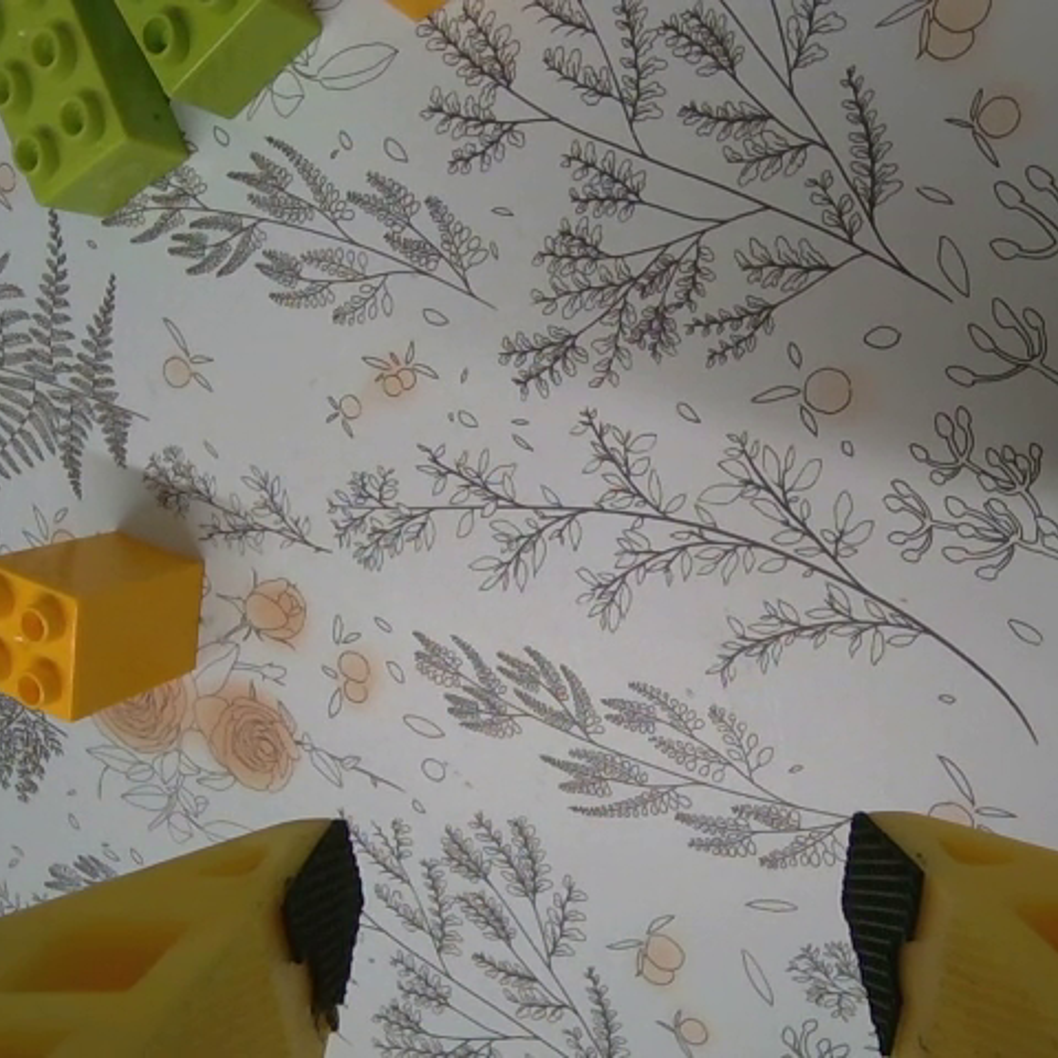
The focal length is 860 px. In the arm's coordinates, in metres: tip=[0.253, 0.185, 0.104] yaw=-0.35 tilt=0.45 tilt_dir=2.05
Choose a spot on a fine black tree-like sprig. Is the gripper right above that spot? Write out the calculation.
Fine black tree-like sprig: at (750, 523)
Going straight down, the gripper lands at: (749, 638)
Offset right in the image ≈ 0.001 m
Offset up in the image ≈ 0.025 m
Image right, in the arm's axes = (cos(yaw), sin(yaw)) = (cos(-0.35), sin(-0.35)) = (0.939, -0.343)
Image up, in the arm's axes = (-sin(yaw), cos(yaw)) = (0.343, 0.939)
Move = offset right × image right + offset up × image up = 0.001 × (0.939, -0.343) + 0.025 × (0.343, 0.939) = (0.010, 0.023) m
New position = tip + move = (0.253, 0.185) + (0.010, 0.023) = (0.263, 0.208) m
Distance to move = √(0.010² + 0.023²) = 0.025 m
Lined up (within 0.02 m)? 0.025 ≥ 0.02, so no
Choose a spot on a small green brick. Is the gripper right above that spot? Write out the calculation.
Small green brick: at (69, 82)
Going straight down, the gripper lands at: (749, 638)
Offset right in the image ≈ -0.147 m
Offset up in the image ≈ 0.123 m
Image right, in the arm's axes = (cos(yaw), sin(yaw)) = (cos(-0.35), sin(-0.35)) = (0.939, -0.343)
Image up, in the arm's axes = (-sin(yaw), cos(yaw)) = (0.343, 0.939)
Move = offset right × image right + offset up × image up = -0.147 × (0.939, -0.343) + 0.123 × (0.343, 0.939) = (-0.096, 0.166) m
New position = tip + move = (0.253, 0.185) + (-0.096, 0.166) = (0.157, 0.351) m
Distance to move = √((-0.096)² + 0.166²) = 0.192 m
Lined up (within 0.02 m)? 0.192 ≥ 0.02, so no
